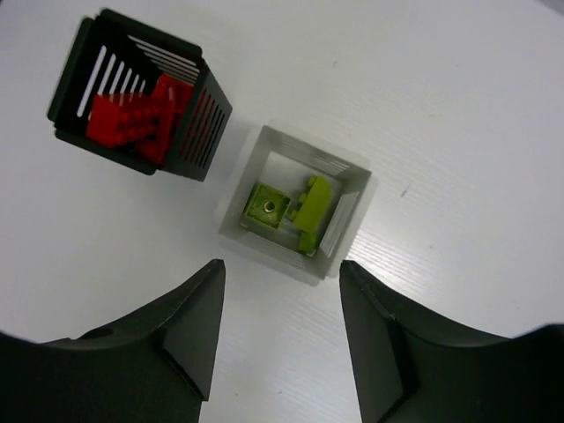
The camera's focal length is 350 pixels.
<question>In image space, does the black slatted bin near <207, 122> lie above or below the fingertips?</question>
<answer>The black slatted bin near <207, 122> appears above the fingertips in the picture.</answer>
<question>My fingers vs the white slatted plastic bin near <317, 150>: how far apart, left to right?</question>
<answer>For the white slatted plastic bin near <317, 150>: 0.9 inches to the right.</answer>
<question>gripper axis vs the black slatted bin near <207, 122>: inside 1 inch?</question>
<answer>nope</answer>
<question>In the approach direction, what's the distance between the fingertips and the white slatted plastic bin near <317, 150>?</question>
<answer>Roughly 3.9 inches.</answer>
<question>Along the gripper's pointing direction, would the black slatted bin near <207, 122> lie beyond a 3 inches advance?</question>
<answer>yep</answer>
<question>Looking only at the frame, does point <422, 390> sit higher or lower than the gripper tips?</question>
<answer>In the frame, point <422, 390> appears lower than the gripper tips.</answer>
